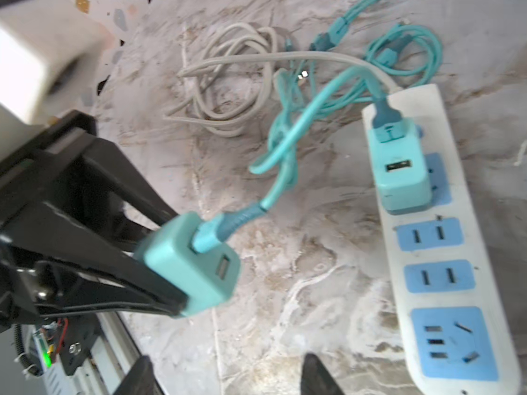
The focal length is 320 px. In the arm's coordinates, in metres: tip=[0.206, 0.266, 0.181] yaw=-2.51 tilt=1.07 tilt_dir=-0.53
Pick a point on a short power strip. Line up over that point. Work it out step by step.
Short power strip: at (454, 327)
Where the gripper would land: (371, 370)
Error right in the image ≈ 0.055 m
Error up in the image ≈ 0.021 m
Image right, in the arm's axes = (cos(yaw), sin(yaw)) = (cos(-2.51), sin(-2.51)) = (-0.807, -0.590)
Image up, in the arm's axes = (-sin(yaw), cos(yaw)) = (0.590, -0.807)
Move = error right * image right + error up * image up = 0.055 * (-0.807, -0.590) + 0.021 * (0.590, -0.807) = (-0.032, -0.049) m
Target = tip + move = (0.206, 0.266) + (-0.032, -0.049) = (0.174, 0.217) m
Length of the move = sqrt((-0.032)^2 + (-0.049)^2) = 0.059 m
Lined up already (within 0.02 m)? 0.059 >= 0.02, so no
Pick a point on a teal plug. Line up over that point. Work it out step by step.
Teal plug: at (204, 275)
Where the gripper would land: (371, 370)
Error right in the image ≈ -0.028 m
Error up in the image ≈ 0.036 m
Image right, in the arm's axes = (cos(yaw), sin(yaw)) = (cos(-2.51), sin(-2.51)) = (-0.807, -0.590)
Image up, in the arm's axes = (-sin(yaw), cos(yaw)) = (0.590, -0.807)
Move = error right * image right + error up * image up = -0.028 * (-0.807, -0.590) + 0.036 * (0.590, -0.807) = (0.044, -0.013) m
Target = tip + move = (0.206, 0.266) + (0.044, -0.013) = (0.250, 0.253) m
Length of the move = sqrt(0.044^2 + (-0.013)^2) = 0.046 m
Lined up already (within 0.02 m)? 0.046 >= 0.02, so no
